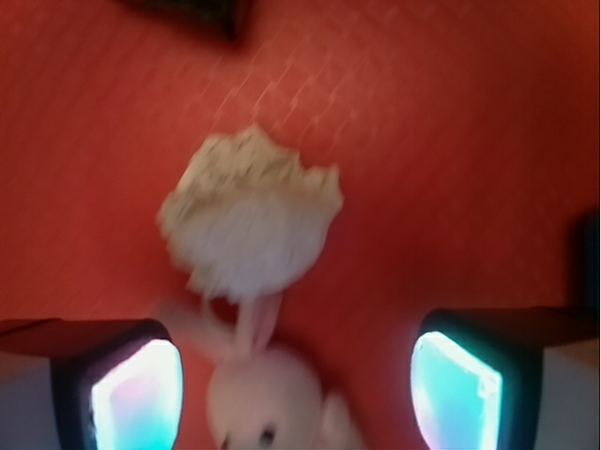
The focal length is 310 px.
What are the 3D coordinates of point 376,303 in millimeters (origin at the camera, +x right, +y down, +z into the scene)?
(33, 27, 112)

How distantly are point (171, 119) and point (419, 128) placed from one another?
0.08m

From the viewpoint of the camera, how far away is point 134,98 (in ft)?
0.31

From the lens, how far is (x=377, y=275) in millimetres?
109

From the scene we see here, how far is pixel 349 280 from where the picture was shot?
11.0cm

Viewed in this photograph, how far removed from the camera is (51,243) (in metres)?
0.11

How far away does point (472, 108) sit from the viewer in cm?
9.4

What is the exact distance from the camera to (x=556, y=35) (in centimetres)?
8.7

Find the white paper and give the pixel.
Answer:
[250, 215]

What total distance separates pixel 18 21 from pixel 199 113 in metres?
0.07

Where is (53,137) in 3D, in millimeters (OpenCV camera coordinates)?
(-78, -31, 98)

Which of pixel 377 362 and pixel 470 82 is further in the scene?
pixel 377 362

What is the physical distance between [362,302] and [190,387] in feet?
0.25

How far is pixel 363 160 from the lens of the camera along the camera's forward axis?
0.10 m

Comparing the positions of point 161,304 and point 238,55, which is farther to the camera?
point 161,304

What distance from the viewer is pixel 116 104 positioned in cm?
9.5

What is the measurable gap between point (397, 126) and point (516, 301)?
0.08 meters
